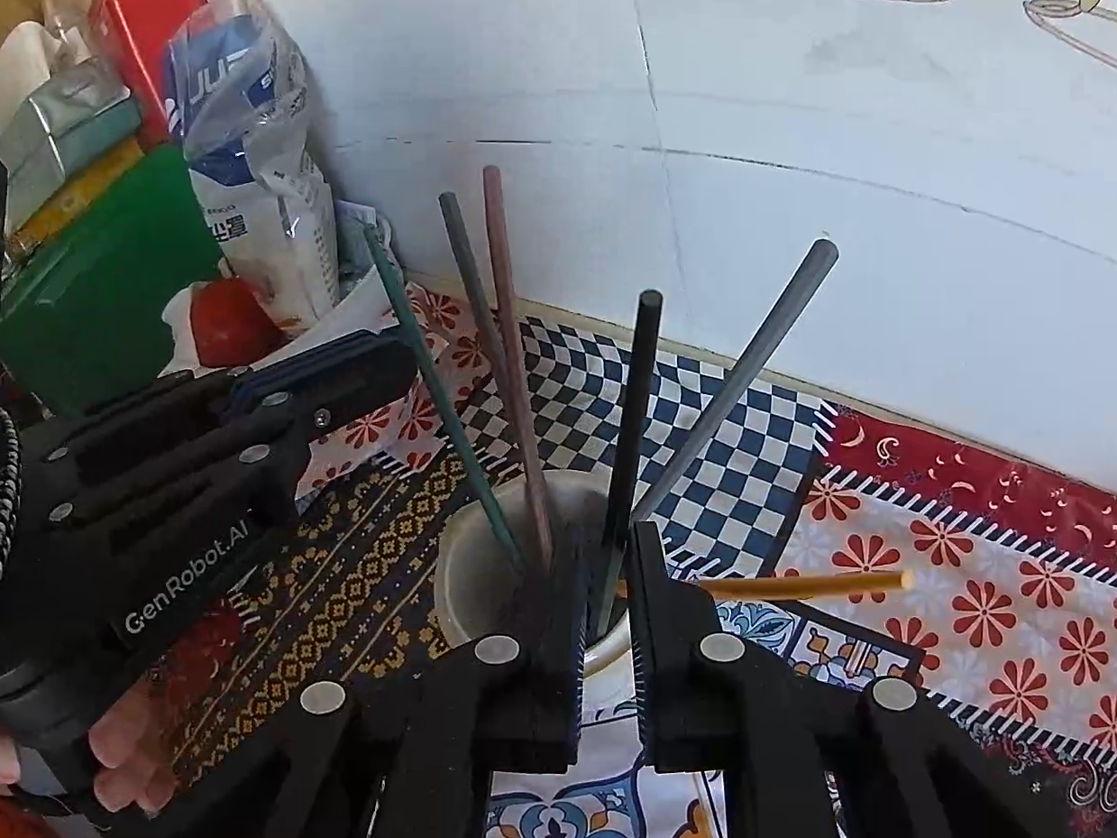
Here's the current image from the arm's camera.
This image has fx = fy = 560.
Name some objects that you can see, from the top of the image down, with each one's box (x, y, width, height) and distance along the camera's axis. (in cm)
gray stick: [631, 239, 207, 283]; 14.2 cm
black stick: [591, 290, 72, 350]; 14.5 cm
white cup: [434, 470, 200, 244]; 22.2 cm

